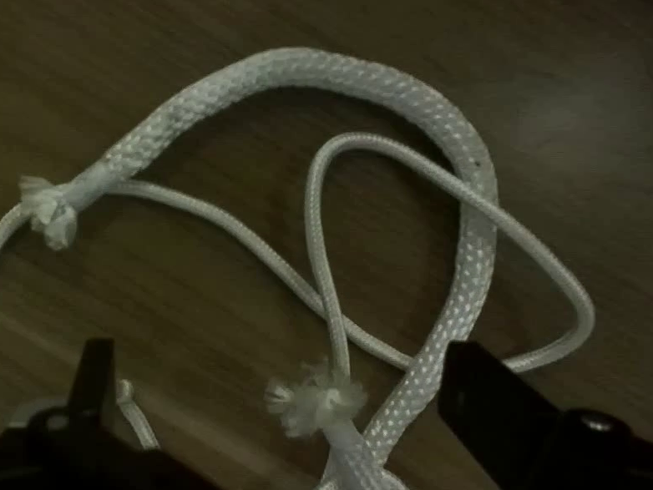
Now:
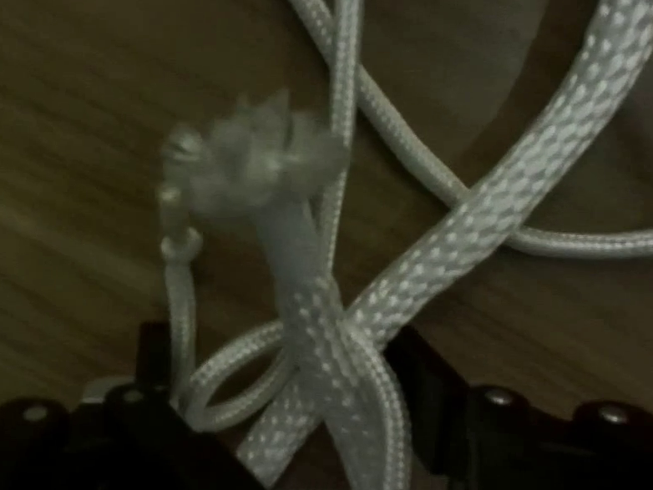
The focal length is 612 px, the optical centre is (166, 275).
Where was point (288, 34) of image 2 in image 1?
[211, 243]
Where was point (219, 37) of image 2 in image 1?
[170, 241]
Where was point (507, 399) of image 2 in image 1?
on the gripper
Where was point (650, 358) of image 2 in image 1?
[427, 451]
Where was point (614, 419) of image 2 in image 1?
on the gripper
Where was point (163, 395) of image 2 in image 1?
on the gripper
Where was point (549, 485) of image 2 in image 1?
on the gripper
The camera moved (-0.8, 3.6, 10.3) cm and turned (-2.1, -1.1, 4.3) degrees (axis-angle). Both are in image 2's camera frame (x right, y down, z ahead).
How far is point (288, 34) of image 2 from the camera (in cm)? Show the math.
Match in image 1: (211, 243)
Lens distortion: small
Without the rotation = (211, 243) rotated by (2.1, 1.1, -4.3) degrees = (220, 217)
Parallax in y = 217 - 34 = 183 px
Pixels from centre = 217 - 275 = -58 px
Depth = (focal length * move down - pixels from centre * move ahead) / parallax = (612 * 3.6 - (-58) * 10.3) / 183 = (2203.2 - (-597.4)) / 183 = 2800.6 / 183 = 15.3 cm
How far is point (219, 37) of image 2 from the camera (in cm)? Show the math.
Match in image 1: (170, 241)
Lens distortion: small
Without the rotation = (170, 241) rotated by (2.1, 1.1, -4.3) degrees = (178, 218)
Parallax in y = 218 - 37 = 181 px
Pixels from centre = 218 - 275 = -57 px
Depth = (focal length * move down - pixels from centre * move ahead) / parallax = (612 * 3.6 - (-57) * 10.3) / 181 = (2203.2 - (-587.1)) / 181 = 2790.3 / 181 = 15.4 cm
